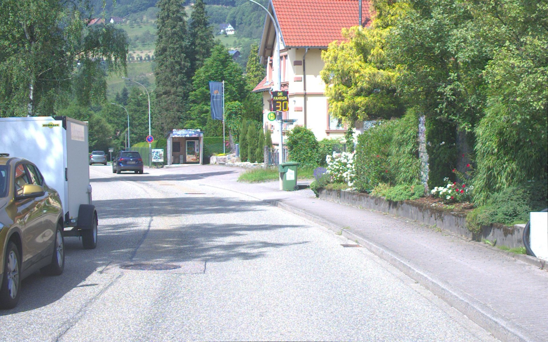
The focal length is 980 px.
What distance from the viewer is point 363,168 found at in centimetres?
2567

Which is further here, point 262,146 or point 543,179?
point 262,146

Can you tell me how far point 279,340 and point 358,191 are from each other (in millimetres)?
18231

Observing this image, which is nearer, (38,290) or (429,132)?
(38,290)

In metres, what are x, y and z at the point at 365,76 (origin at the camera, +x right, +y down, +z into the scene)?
(2.48, -2.41, 26.00)

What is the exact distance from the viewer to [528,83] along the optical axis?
12.1 metres

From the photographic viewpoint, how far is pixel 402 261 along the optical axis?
13207 millimetres

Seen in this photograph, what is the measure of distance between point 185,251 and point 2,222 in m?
5.87

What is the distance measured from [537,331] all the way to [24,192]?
558 centimetres

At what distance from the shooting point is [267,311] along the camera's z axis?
9466 mm

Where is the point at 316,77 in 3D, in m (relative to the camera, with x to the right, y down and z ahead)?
(2.89, -5.80, 63.19)

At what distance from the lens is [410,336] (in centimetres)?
832

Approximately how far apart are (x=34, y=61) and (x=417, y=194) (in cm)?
3328

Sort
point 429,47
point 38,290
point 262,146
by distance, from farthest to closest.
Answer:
point 262,146 > point 429,47 > point 38,290

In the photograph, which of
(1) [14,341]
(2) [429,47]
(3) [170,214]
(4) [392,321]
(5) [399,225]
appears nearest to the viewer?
(1) [14,341]

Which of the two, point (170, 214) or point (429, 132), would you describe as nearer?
point (429, 132)

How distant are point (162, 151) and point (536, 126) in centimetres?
6827

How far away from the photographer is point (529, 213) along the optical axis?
13437 millimetres

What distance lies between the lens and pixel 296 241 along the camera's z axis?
55.1 feet

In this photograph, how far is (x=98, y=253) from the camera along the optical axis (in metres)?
15.0

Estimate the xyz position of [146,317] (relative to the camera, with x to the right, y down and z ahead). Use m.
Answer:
(-1.16, 1.38, 9.04)

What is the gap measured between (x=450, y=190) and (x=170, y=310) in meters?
9.28

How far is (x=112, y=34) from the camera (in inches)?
2020
